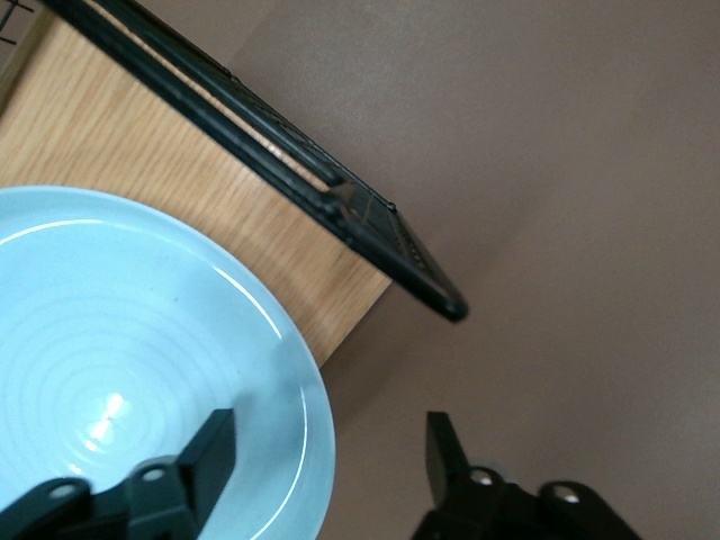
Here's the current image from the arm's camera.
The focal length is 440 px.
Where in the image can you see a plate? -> x=114, y=336
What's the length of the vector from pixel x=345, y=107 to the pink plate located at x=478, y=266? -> I don't see any pink plate in this image.
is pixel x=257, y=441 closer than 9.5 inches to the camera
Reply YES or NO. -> YES.
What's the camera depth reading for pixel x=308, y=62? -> The depth of pixel x=308, y=62 is 11.7 inches.
